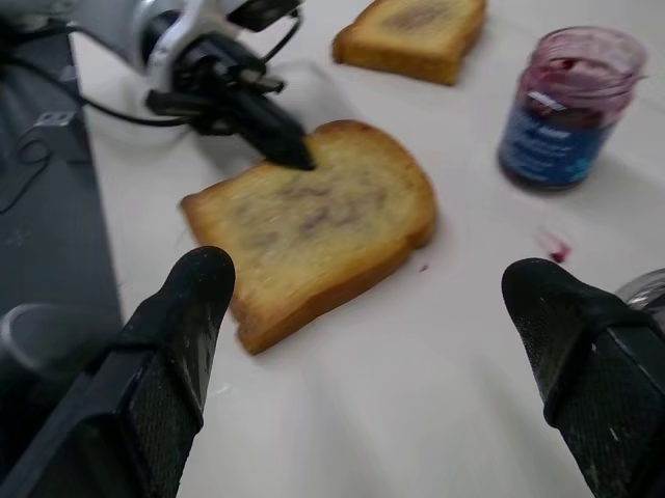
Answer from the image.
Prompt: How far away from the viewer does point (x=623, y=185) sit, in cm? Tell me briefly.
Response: Somewhere near 25.7 centimeters.

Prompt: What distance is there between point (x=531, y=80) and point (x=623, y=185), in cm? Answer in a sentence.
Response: My estimate is 9.8 centimeters.

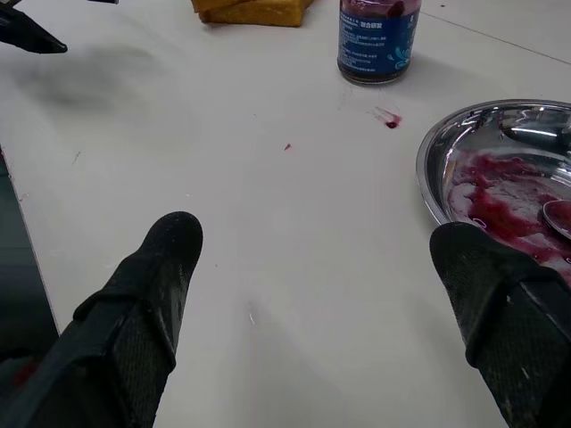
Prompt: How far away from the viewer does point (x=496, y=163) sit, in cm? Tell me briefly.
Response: Somewhere near 21.5 centimeters.

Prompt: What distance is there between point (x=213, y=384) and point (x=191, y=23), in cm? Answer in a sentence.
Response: My estimate is 37.0 centimeters.

